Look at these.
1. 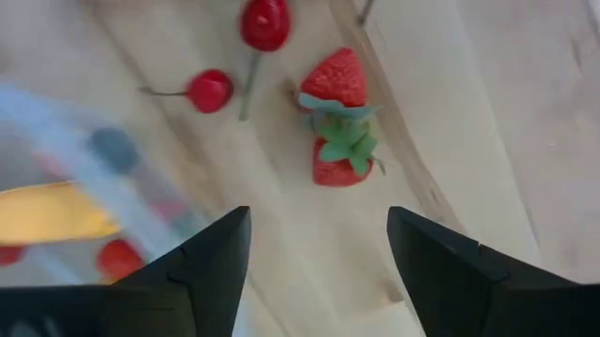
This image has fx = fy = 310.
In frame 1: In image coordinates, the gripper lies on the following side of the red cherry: right.
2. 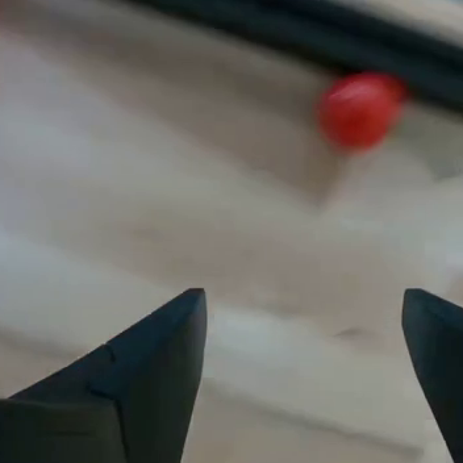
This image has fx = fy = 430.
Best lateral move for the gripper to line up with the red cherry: right.
